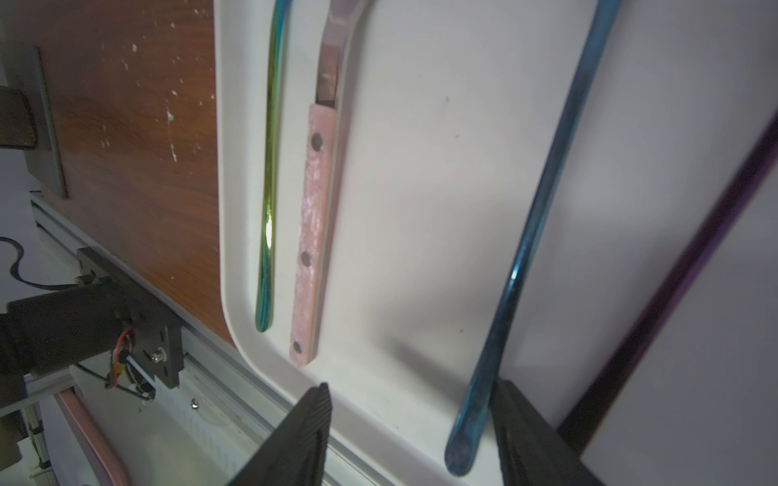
(1) If the hand keeps moving straight where it points, how far until the fingertips are level with the pink-handled spoon at (x=313, y=235) in cm? Use a full sentence.
Solution: The remaining forward travel before the fingers are even with the pink-handled spoon at (x=313, y=235) is 3.9cm.
(2) Is the pink-handled spoon at (x=313, y=235) left or right of the robot hand? Use a full sentence.
Solution: To center on the pink-handled spoon at (x=313, y=235), the arm must translate left.
(3) how much do i slide the jaws over and up or down so they're lined up on the dark purple spoon at (x=690, y=267)
[cm] Use a full sentence.
Solution: The in-plane displacement between the gripper axis and the dark purple spoon at (x=690, y=267) amounts to 7.2cm to the right and 5.3cm up.
(4) need to line the fingers up with the green fork at (x=270, y=169), which way, left or right? Use a full sentence.
Solution: With the gripper as reference, the green fork at (x=270, y=169) sits to the left.
(5) would 6.4cm of forward travel leave the gripper short of the white tray at (x=422, y=188)
Answer yes or no.
Solution: No.
(6) For the blue fork at (x=549, y=169), what's the left/right correction for the gripper in cm? Use a full sentence.
Solution: The left/right gap between the gripper fingers and the blue fork at (x=549, y=169) measures 4.1cm to the right.
